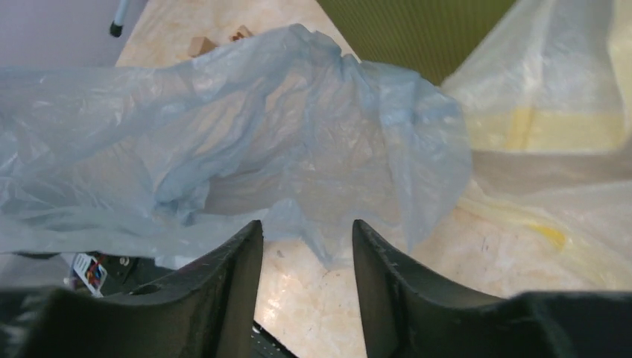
Pixel (x=486, y=291) lies at roughly 26.8 cm from the camera.
The scene depth at pixel (x=431, y=74) is 31.0 cm.
The difference in camera distance, pixel (x=493, y=207) minus pixel (x=385, y=121), is 6.7 cm.
The distance from the camera to pixel (x=151, y=51) exceeds that to pixel (x=323, y=22) by 17.8 cm.
Pixel (x=572, y=112) sits 16.0 cm from the camera.
A string stretched from pixel (x=151, y=51) to pixel (x=323, y=22) would measure 36.9 cm.
